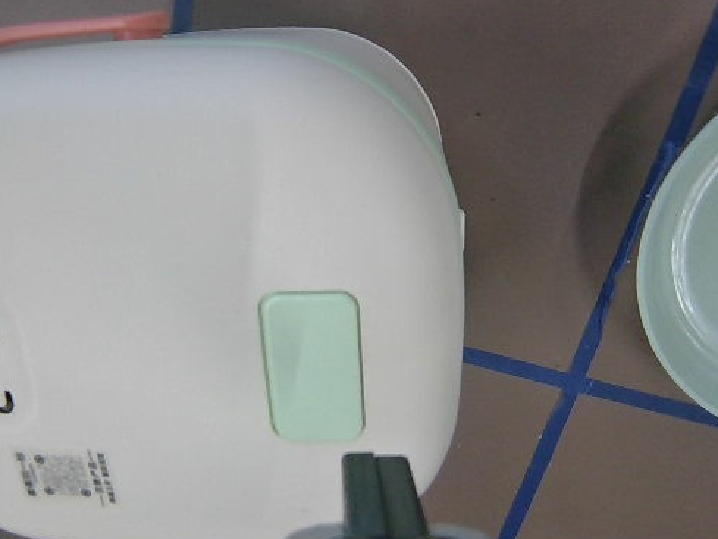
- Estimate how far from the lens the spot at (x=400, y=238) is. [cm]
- Estimated at 17.0 cm.
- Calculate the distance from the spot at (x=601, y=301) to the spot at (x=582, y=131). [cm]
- I get 9.1 cm.
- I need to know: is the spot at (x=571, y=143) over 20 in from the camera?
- nope
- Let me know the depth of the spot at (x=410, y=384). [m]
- 0.184 m from the camera.
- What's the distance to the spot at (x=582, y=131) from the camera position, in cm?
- Maybe 32.8 cm.
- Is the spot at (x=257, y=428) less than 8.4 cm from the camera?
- nope
